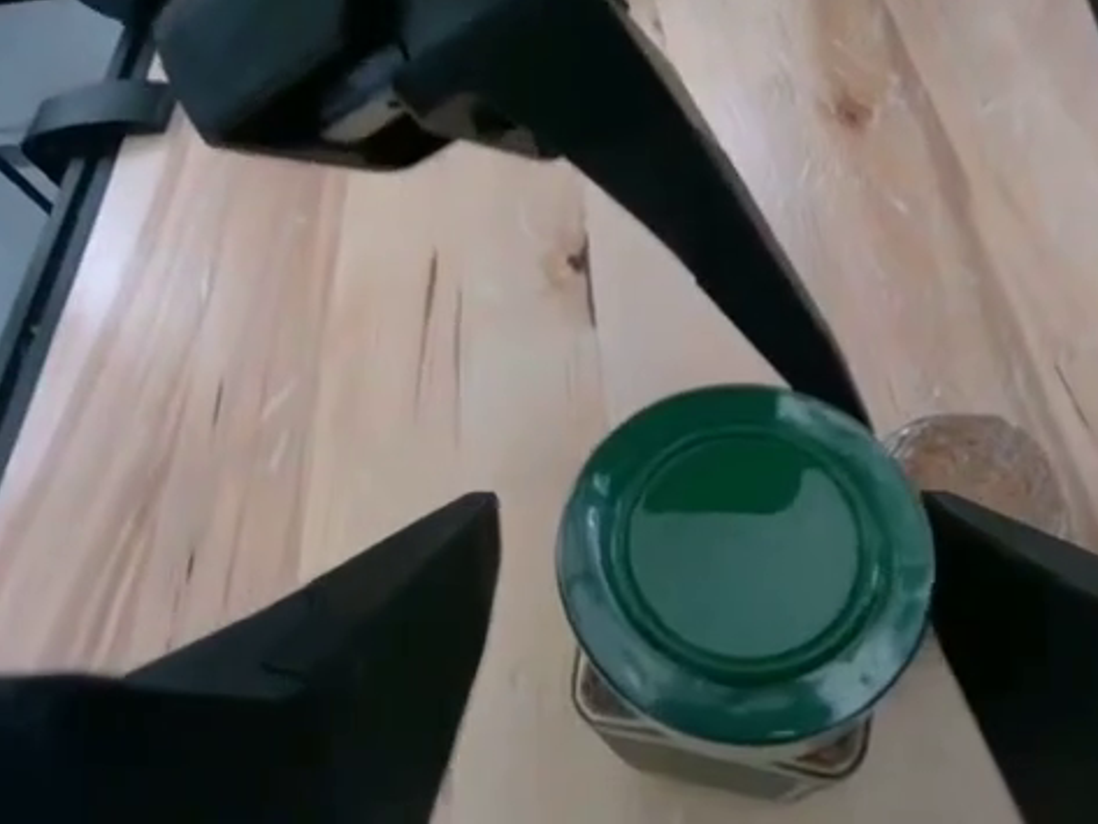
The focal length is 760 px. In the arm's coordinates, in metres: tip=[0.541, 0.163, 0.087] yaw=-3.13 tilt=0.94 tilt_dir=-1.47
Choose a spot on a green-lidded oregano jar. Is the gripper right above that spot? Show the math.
Green-lidded oregano jar: at (743, 569)
Spot straight below the gripper: (716, 534)
Offset right in the picture ≈ 0.003 m
Offset up in the picture ≈ -0.012 m
Picture right, in the arm's axes = (cos(yaw), sin(yaw)) = (cos(-3.13), sin(-3.13)) = (-1.000, -0.012)
Picture up, in the arm's axes = (-sin(yaw), cos(yaw)) = (0.012, -1.000)
Move = offset right × picture right + offset up × picture up = 0.003 × (-1.000, -0.012) + (-0.012) × (0.012, -1.000) = (-0.003, 0.012) m
Goal = tip + move = (0.541, 0.163) + (-0.003, 0.012) = (0.538, 0.175) m
Length of the move = √((-0.003)² + 0.012²) = 0.012 m
Lined up (within 0.02 m)? 0.012 < 0.02, so yes
